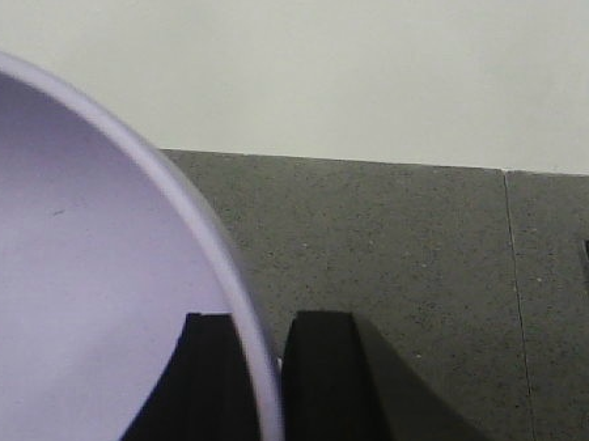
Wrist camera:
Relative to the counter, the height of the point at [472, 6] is 17 centimeters.
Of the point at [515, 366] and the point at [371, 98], the point at [371, 98] is higher.
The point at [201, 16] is 16 centimeters above the counter.
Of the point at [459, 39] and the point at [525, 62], the point at [525, 62] is lower.
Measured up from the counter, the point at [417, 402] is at 33 centimeters.
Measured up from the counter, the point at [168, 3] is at 17 centimeters.
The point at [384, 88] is 9 centimeters above the counter.
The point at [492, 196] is 0 centimeters above the counter.
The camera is 40 centimeters above the counter.
